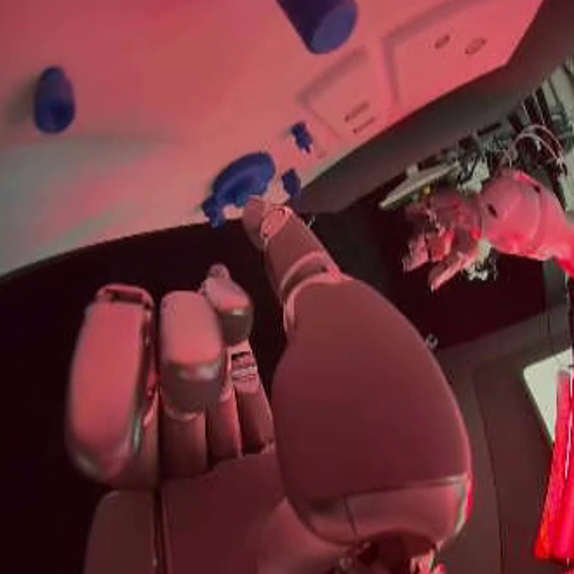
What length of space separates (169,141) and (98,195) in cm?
5.2

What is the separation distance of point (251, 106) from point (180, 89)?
2.07 inches

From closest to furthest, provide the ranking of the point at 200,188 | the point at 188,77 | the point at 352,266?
the point at 188,77 < the point at 200,188 < the point at 352,266

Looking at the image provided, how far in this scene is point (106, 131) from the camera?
0.079 metres

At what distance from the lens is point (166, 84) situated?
0.080 metres

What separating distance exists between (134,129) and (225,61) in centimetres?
5.0

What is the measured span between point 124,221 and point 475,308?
3.157m

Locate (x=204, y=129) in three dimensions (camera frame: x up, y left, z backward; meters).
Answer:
(0.077, 0.049, -0.125)

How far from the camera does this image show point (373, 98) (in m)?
0.170

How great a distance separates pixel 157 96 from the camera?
83 mm

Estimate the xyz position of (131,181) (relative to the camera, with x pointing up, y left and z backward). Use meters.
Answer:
(0.056, 0.098, -0.125)

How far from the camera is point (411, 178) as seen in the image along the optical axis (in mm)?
1439

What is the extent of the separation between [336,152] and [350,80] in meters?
0.137

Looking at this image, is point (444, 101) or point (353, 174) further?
point (353, 174)

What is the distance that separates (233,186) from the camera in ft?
0.630

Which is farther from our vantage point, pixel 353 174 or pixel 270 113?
pixel 353 174

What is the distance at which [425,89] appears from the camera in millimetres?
184

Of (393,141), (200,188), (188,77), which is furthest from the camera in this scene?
(393,141)

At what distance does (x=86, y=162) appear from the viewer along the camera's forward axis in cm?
8.5

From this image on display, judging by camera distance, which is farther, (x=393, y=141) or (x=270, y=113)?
(x=393, y=141)

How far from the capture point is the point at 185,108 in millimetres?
100

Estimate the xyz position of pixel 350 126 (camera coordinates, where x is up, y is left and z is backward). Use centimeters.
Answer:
(12.4, -6.0, -20.1)

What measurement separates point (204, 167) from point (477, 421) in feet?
8.307
